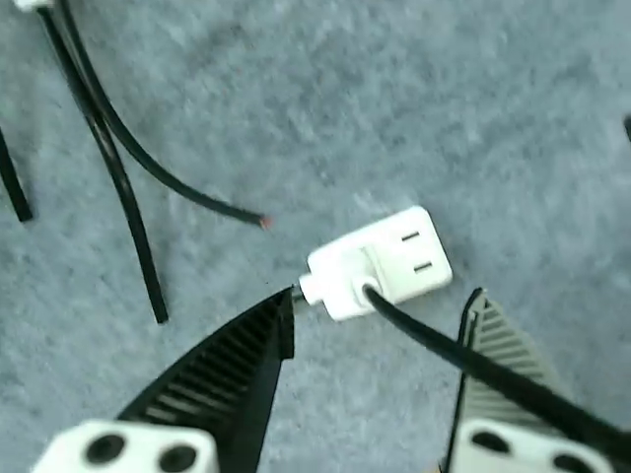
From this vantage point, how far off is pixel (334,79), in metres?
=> Roughly 0.149 metres.
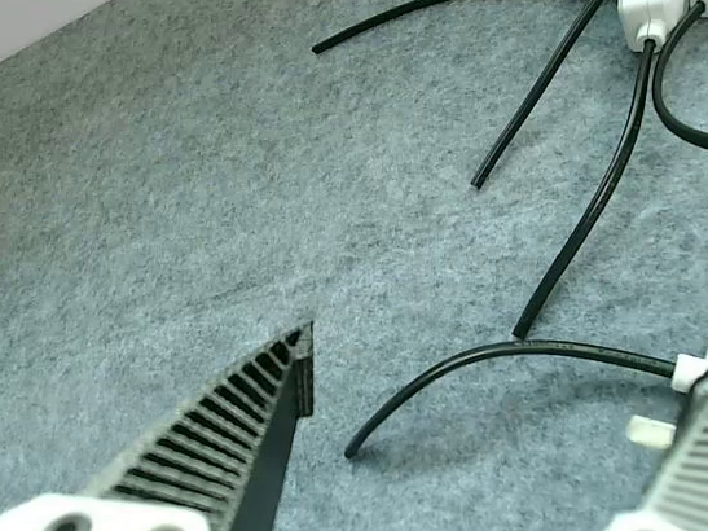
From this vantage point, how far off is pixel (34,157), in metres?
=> Roughly 0.389 metres.
